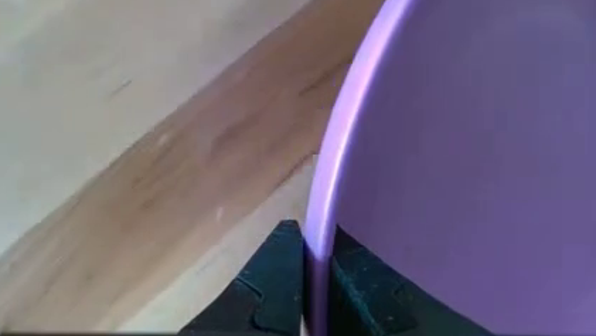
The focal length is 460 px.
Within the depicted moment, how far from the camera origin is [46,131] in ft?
0.424

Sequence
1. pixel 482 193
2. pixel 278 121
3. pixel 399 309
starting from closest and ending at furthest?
pixel 399 309 < pixel 482 193 < pixel 278 121

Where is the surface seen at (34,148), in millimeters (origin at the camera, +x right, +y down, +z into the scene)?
(-77, -6, 129)

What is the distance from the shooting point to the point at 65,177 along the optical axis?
0.134 meters

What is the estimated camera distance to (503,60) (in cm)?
12.8

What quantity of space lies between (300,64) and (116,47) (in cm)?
6.0

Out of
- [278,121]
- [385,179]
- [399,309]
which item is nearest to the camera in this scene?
[399,309]

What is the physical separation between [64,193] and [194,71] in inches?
2.15

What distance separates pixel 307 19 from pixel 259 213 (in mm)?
69

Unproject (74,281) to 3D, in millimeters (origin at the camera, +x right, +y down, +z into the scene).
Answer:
(-70, 36, 140)

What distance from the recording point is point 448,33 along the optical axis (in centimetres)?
11.5

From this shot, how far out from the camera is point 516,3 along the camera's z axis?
124 mm

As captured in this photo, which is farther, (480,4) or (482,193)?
(482,193)

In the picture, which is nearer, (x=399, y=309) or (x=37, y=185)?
(x=399, y=309)

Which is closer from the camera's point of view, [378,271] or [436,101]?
[378,271]

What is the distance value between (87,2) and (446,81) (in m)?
0.103

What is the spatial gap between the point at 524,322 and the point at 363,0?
123 mm

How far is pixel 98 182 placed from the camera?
138 mm

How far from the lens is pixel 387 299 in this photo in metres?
0.069

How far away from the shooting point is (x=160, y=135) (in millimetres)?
143

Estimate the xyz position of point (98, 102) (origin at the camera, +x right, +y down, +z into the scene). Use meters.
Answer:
(-0.060, -0.020, 0.134)

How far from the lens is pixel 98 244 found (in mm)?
141
